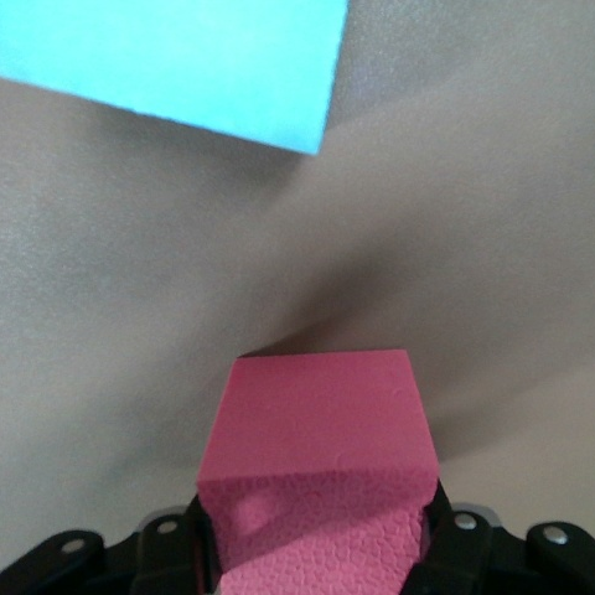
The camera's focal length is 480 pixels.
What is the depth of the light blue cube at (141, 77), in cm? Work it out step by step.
Real size: about 5.6 cm
Endpoints: (0, 77), (334, 77)
Size in pixels = 334 - 0 = 334 px
Depth = focal length * real size / size in pixels = 480 * 5.6 / 334 = 8.0 cm
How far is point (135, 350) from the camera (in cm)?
16.4
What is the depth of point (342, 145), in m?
0.143
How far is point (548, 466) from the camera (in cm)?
19.5
